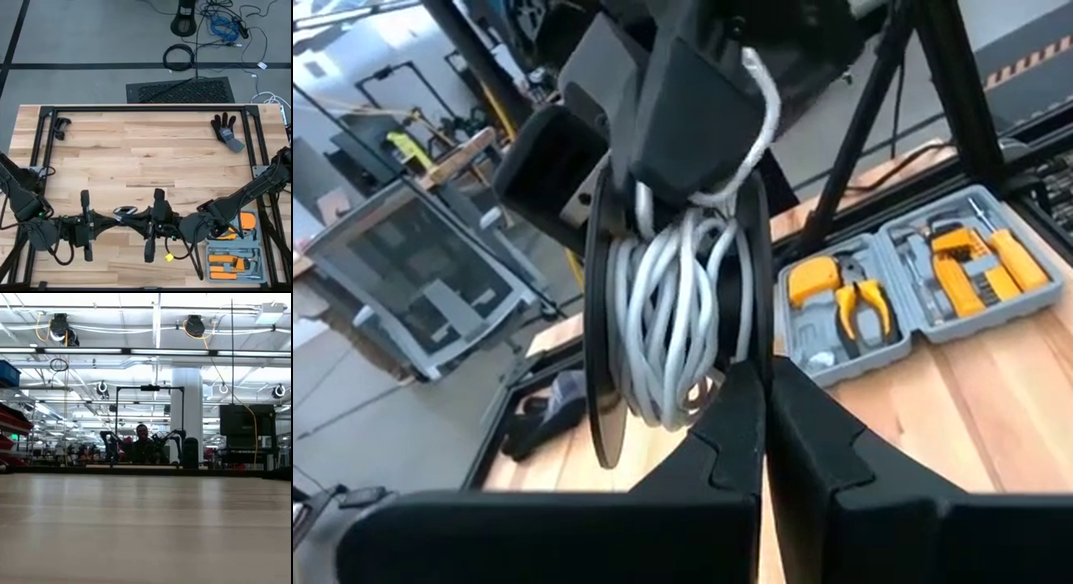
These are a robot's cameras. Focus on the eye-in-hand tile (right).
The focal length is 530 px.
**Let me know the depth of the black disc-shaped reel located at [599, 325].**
Relative to the camera, the black disc-shaped reel located at [599, 325] sits at a depth of 11 cm.

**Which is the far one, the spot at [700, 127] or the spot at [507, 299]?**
When the spot at [700, 127] and the spot at [507, 299] are compared by camera distance, the farther is the spot at [507, 299].

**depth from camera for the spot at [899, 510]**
The spot at [899, 510] lies at roughly 4 cm from the camera.

